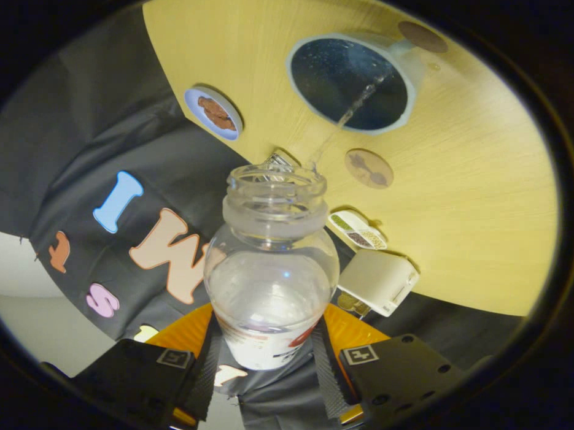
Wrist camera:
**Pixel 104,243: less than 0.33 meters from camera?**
nope

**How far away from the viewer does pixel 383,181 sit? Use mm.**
293 millimeters

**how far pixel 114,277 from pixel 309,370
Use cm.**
108.5 centimeters

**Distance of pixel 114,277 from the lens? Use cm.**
65.0 centimeters

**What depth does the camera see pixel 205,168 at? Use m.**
0.749 meters

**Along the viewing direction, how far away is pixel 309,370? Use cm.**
69.0 centimeters

